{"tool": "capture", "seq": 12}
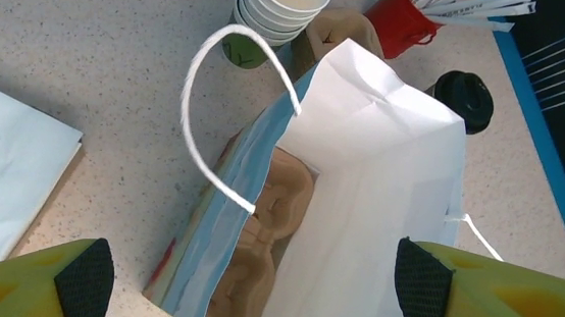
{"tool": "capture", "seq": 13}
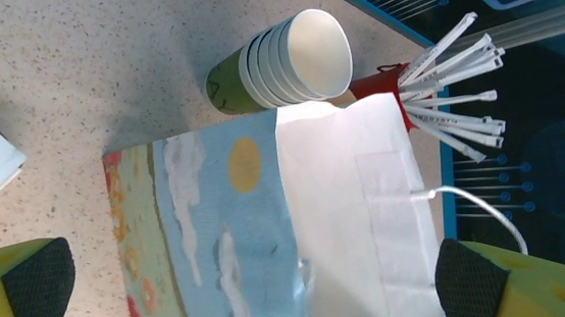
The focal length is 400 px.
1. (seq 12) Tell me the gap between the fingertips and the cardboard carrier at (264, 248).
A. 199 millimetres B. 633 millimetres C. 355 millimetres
C
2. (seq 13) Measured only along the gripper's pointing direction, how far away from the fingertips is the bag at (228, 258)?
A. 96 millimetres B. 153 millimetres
A
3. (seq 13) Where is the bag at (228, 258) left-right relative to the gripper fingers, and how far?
left: 14 millimetres
